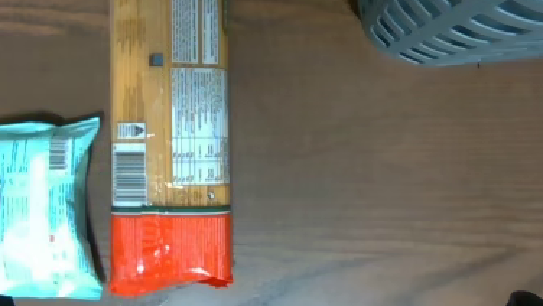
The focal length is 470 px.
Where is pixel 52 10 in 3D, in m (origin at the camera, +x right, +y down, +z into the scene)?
(-0.165, -0.107, 0.343)

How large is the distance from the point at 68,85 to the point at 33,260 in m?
0.129

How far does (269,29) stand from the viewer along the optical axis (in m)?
0.358

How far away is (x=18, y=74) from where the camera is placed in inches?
13.38

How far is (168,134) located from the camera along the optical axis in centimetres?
31.6

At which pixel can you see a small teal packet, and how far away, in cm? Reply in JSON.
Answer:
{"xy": [41, 208], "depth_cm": 30.6}

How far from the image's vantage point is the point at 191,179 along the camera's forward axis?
0.318 meters

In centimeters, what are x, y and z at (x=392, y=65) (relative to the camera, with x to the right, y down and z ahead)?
(9.1, -6.7, 36.6)

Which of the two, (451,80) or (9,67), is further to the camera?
(451,80)

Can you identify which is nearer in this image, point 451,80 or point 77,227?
point 77,227

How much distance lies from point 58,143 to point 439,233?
0.944ft

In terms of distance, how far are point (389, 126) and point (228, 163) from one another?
127 millimetres

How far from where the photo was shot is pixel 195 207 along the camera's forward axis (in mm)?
319

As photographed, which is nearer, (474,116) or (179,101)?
(179,101)

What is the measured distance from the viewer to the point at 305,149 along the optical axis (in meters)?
0.359

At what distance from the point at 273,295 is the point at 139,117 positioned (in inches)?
6.49

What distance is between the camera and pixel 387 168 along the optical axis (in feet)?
1.194

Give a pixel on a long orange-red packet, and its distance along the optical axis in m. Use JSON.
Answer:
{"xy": [171, 98], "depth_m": 0.316}

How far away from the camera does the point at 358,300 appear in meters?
0.360
